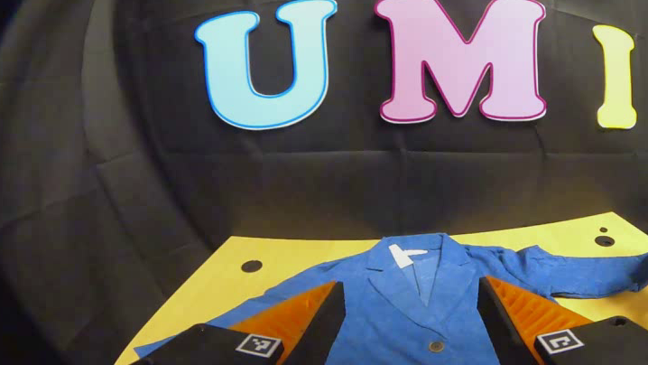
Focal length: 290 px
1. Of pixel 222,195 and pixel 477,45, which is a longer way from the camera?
Pixel 222,195
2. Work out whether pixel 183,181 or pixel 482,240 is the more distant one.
Pixel 183,181
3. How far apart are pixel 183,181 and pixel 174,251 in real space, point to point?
0.261 m
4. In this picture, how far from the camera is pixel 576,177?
0.526 m
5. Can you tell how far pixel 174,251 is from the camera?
0.842 m
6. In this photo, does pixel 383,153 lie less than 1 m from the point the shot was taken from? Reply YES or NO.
YES
